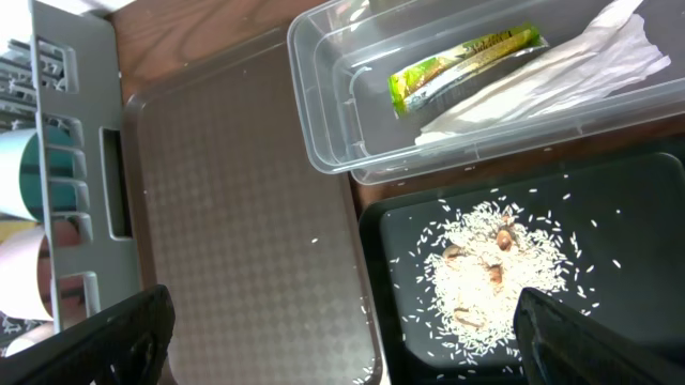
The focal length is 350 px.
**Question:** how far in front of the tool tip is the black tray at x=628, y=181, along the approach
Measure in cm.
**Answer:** That'd be 18.6 cm.

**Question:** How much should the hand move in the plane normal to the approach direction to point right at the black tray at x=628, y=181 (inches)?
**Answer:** It's 9.1 in right and 1.5 in down.

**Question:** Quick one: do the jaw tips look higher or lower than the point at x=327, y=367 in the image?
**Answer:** In the image, the jaw tips appear higher than the point at x=327, y=367.

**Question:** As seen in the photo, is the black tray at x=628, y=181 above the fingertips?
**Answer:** Yes.

